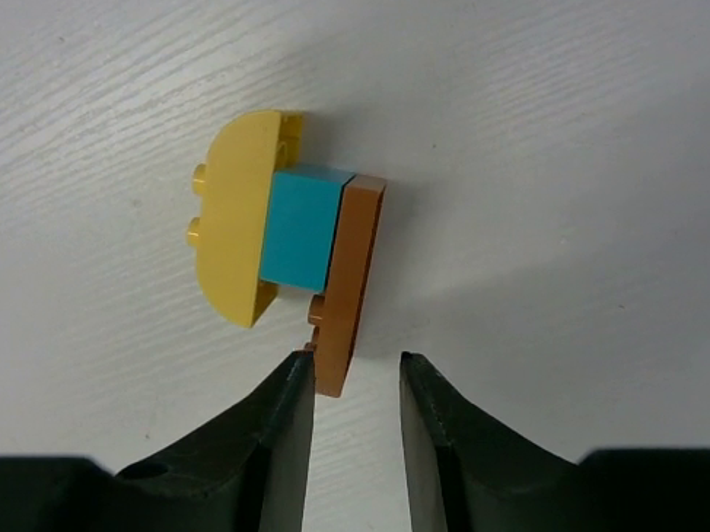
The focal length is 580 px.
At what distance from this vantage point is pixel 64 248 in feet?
0.653

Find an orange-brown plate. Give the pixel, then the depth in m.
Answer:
(349, 273), 0.157 m

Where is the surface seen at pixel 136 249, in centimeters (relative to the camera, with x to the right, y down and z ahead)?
(-7.5, -0.5, 19.6)

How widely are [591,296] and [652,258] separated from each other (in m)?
0.021

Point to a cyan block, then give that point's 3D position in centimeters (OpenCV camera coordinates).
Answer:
(303, 229), at (-1.4, -1.0, 15.5)

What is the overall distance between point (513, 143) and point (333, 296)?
7.2cm

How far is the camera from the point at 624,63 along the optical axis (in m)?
0.165

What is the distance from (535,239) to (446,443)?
0.361 ft

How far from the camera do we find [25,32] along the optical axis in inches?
7.17

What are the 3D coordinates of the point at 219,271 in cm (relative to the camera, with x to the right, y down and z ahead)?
(-3.8, 0.2, 16.2)

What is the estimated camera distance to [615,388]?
7.44 inches

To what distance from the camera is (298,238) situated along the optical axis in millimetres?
156

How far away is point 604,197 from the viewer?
6.86 inches

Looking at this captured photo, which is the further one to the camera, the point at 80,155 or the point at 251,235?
the point at 80,155

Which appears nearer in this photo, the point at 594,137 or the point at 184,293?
the point at 594,137

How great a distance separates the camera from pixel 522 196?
17.7cm

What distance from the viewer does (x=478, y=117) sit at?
173mm

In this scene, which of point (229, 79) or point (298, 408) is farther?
point (229, 79)

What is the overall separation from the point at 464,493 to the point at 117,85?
6.80 inches
